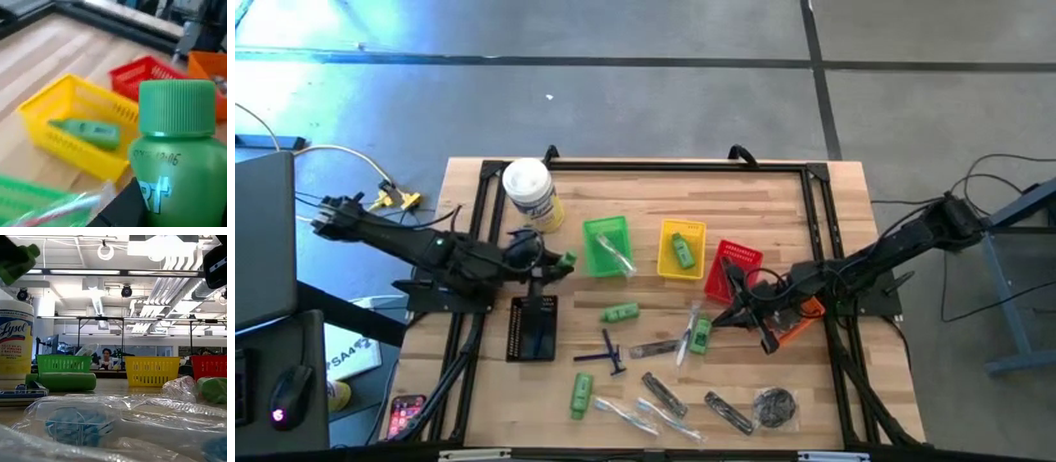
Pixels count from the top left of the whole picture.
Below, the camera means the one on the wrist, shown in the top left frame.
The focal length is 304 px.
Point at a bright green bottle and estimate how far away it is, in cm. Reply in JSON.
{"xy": [178, 174], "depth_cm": 7.5}
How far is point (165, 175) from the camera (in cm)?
7.6
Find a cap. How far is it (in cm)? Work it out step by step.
Pixel: (175, 107)
Endpoints: (139, 108), (215, 108)
Apparent size = 215 - 139 = 76 px
Real size ≈ 2.0 cm
Distance from the camera = focal length × real size / apparent size = 304 × 2.0 / 76 = 8.0 cm
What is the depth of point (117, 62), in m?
0.61
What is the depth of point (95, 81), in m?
0.54
